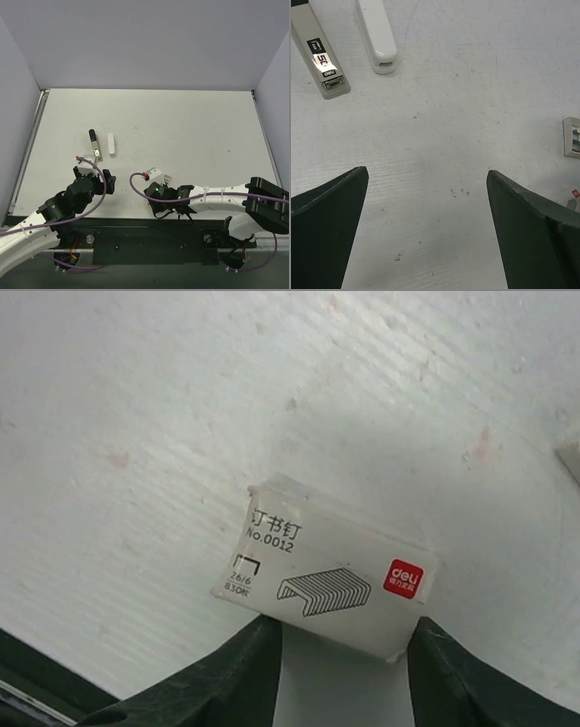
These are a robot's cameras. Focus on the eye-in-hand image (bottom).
Need the left-right offset of the white staple box at (x=327, y=583) wrt the fingertips.
Answer:
4 mm to the left.
